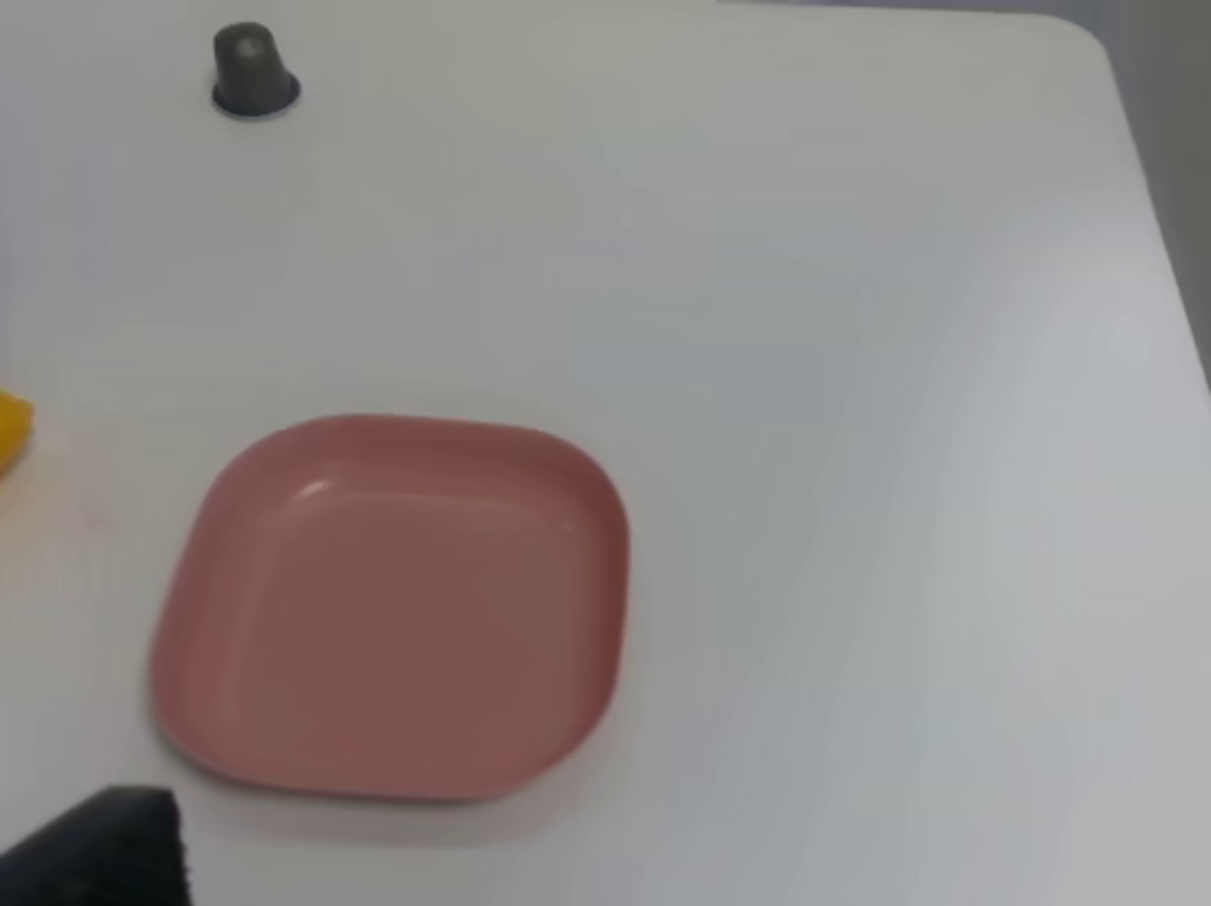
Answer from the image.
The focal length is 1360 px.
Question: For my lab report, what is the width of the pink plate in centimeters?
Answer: 13.5 cm

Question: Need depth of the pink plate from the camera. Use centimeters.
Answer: 42.9 cm

